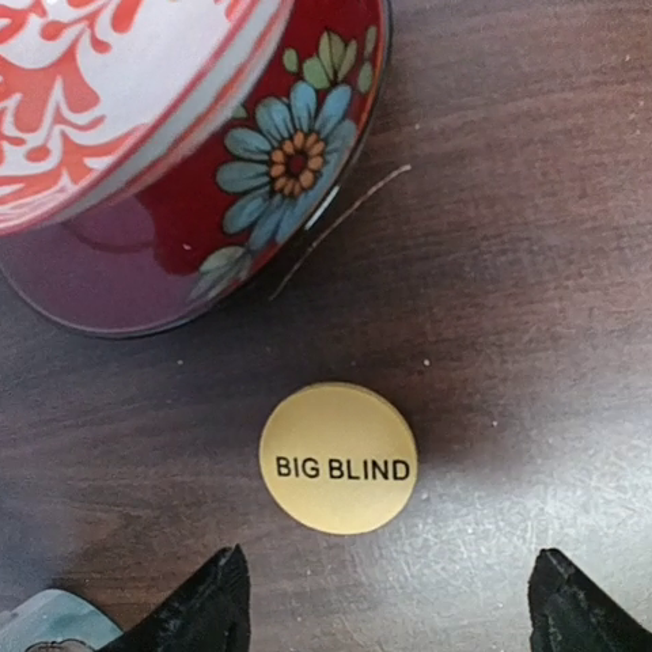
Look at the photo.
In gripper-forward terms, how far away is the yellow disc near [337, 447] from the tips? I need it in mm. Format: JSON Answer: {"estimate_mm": 41}
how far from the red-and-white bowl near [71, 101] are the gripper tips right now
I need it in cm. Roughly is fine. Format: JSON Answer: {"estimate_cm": 16}
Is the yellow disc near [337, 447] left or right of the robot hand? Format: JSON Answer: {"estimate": "left"}
